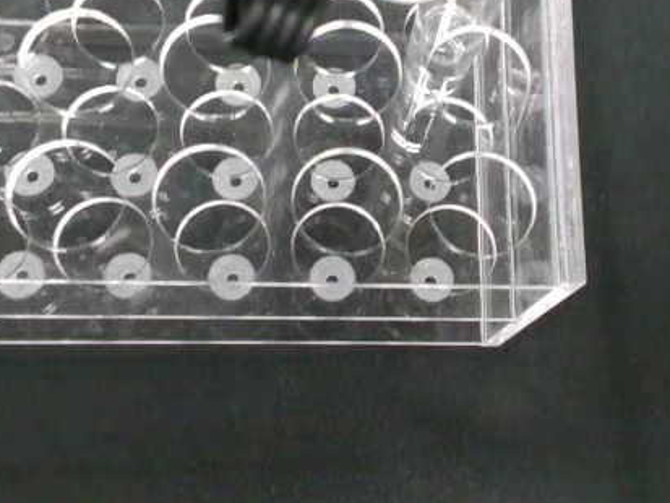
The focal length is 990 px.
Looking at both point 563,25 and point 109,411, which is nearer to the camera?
point 563,25

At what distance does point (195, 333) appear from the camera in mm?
238

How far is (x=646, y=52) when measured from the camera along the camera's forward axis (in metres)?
0.26

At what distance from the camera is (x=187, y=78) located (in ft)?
0.80

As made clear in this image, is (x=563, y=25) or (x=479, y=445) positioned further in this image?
(x=479, y=445)

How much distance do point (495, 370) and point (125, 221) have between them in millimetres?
96

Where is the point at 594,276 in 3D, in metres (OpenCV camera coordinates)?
(0.066, 0.006, 0.248)

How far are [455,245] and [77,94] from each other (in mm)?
99

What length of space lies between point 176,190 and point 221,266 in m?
0.02

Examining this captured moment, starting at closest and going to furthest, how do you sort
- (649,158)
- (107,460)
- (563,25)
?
1. (563,25)
2. (107,460)
3. (649,158)

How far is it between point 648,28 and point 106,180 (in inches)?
5.86

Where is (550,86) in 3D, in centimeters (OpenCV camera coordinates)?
(3.9, -3.0, 17.8)

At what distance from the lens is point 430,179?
9.68 inches

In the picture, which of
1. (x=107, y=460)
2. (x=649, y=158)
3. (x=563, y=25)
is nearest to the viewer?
(x=563, y=25)

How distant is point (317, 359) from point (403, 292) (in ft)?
0.09

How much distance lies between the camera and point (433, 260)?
0.792ft

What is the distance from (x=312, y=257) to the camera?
9.44 inches

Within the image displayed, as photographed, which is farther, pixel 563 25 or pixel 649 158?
pixel 649 158

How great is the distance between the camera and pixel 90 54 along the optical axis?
0.24 m

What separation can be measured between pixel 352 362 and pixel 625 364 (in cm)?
6.7

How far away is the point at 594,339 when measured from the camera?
244 mm

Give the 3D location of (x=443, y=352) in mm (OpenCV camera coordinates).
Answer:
(26, 25, 241)

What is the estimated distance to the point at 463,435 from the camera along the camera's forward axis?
0.775ft
